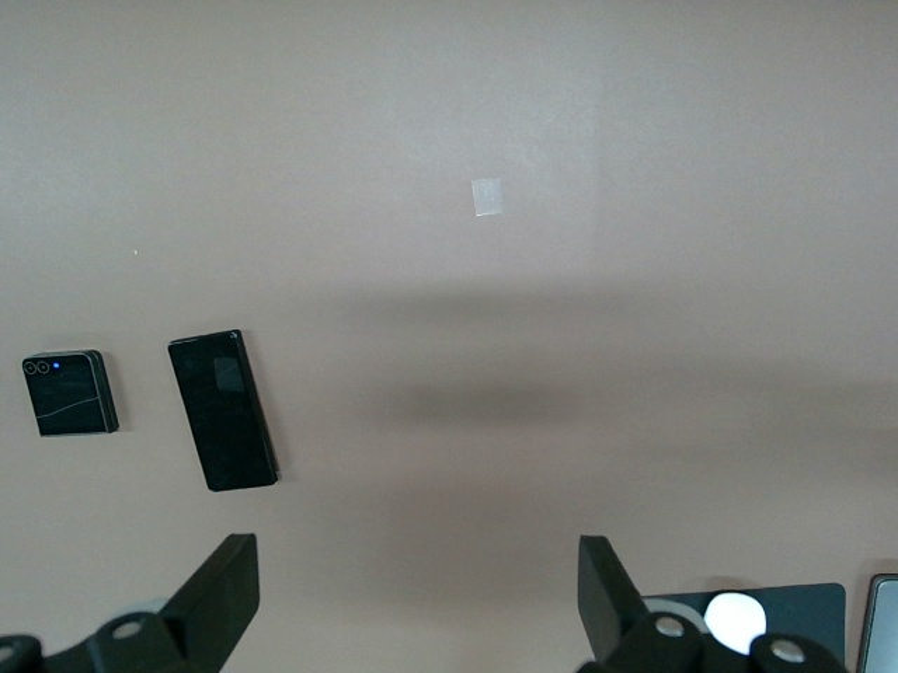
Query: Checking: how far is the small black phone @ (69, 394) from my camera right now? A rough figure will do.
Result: 53 cm
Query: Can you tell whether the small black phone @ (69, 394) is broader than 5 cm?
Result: yes
